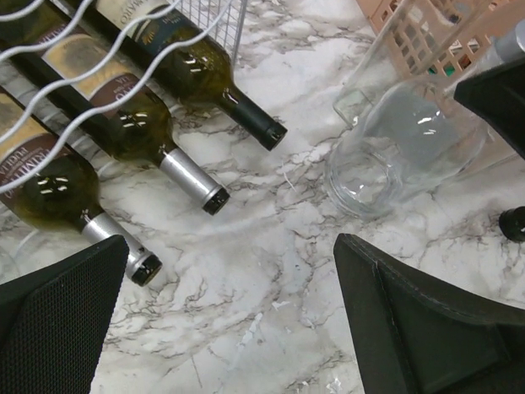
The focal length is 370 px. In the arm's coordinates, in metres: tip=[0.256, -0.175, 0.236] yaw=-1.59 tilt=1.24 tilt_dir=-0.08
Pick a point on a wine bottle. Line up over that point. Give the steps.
Wine bottle: pixel (51, 202)
Going straight down, the gripper lands at: (197, 296)
Error right in the image ~ -0.126 m
Error up in the image ~ 0.068 m
Image right, in the arm's axes = (cos(yaw), sin(yaw)) = (cos(-1.59), sin(-1.59)) = (-0.019, -1.000)
Image up, in the arm's axes = (-sin(yaw), cos(yaw)) = (1.000, -0.019)
Move = error right * image right + error up * image up = -0.126 * (-0.019, -1.000) + 0.068 * (1.000, -0.019) = (0.070, 0.125) m
New position = tip + move = (0.256, -0.175) + (0.070, 0.125) = (0.326, -0.050) m
Length of the move = sqrt(0.070**2 + 0.125**2) = 0.143 m
Lined up before the move (within 0.02 m)? 0.143 >= 0.02, so no
